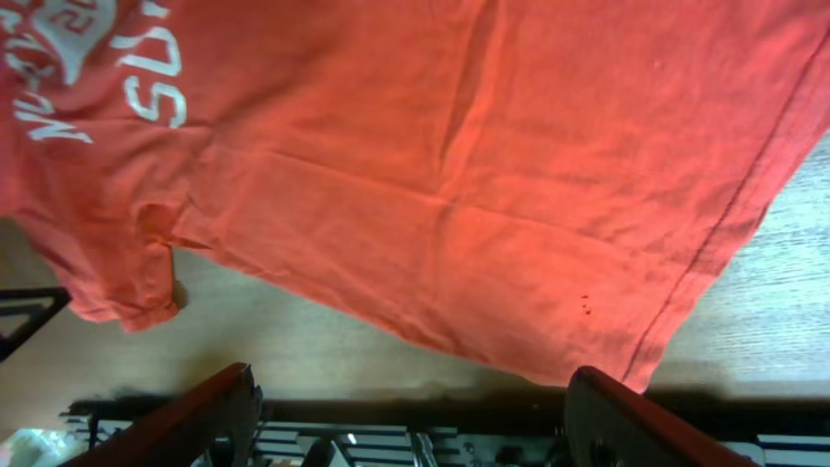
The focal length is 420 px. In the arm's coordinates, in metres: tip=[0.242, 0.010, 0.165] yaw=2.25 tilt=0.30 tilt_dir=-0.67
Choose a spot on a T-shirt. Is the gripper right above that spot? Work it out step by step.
T-shirt: at (490, 169)
Where the gripper would land: (501, 155)
Offset right in the picture ≈ -0.005 m
Offset up in the picture ≈ -0.009 m
Picture right, in the arm's axes = (cos(yaw), sin(yaw)) = (cos(2.25), sin(2.25)) = (-0.628, 0.778)
Picture up, in the arm's axes = (-sin(yaw), cos(yaw)) = (-0.778, -0.628)
Move = offset right * picture right + offset up * picture up = -0.005 * (-0.628, 0.778) + (-0.009) * (-0.778, -0.628) = (0.010, 0.002) m
New position = tip + move = (0.242, 0.010) + (0.010, 0.002) = (0.252, 0.012) m
Distance to move = sqrt(0.010^2 + 0.002^2) = 0.010 m
Lined up (within 0.02 m)? 0.010 < 0.02, so yes
